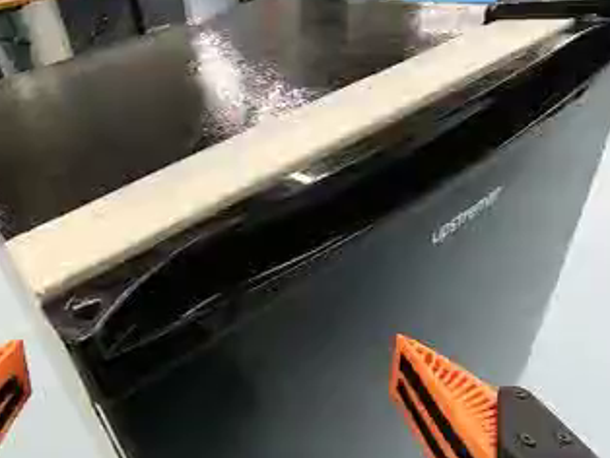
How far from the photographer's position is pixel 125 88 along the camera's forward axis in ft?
1.111

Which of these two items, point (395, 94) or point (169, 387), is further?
point (395, 94)

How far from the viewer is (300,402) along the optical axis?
9.56 inches

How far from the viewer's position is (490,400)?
15.1cm

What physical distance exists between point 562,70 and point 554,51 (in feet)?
0.043

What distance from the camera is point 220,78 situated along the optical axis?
0.338 m

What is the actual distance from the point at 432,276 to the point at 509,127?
9.6 cm

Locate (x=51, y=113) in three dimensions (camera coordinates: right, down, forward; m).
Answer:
(-0.180, -0.083, 0.305)

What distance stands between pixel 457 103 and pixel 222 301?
18.0cm

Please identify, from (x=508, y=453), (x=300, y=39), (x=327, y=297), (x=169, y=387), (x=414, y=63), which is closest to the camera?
(x=508, y=453)

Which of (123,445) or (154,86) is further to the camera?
(154,86)

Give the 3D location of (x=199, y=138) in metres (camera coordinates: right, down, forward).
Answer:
(-0.058, -0.050, 0.252)

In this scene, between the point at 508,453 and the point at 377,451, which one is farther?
the point at 377,451

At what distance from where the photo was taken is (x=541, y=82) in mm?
320

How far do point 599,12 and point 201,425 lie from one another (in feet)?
1.309

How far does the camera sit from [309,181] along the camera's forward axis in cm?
21.3

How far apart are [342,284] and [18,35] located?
3077 mm

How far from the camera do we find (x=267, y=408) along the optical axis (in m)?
0.223

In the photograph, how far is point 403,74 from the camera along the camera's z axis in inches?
12.32

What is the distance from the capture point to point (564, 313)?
120.2 cm

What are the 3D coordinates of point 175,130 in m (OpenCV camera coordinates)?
(-0.075, -0.057, 0.263)

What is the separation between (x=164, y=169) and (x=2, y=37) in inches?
118.12

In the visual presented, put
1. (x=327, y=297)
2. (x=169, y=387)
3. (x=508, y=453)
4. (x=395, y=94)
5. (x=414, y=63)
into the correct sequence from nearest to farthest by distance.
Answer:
(x=508, y=453)
(x=169, y=387)
(x=327, y=297)
(x=395, y=94)
(x=414, y=63)
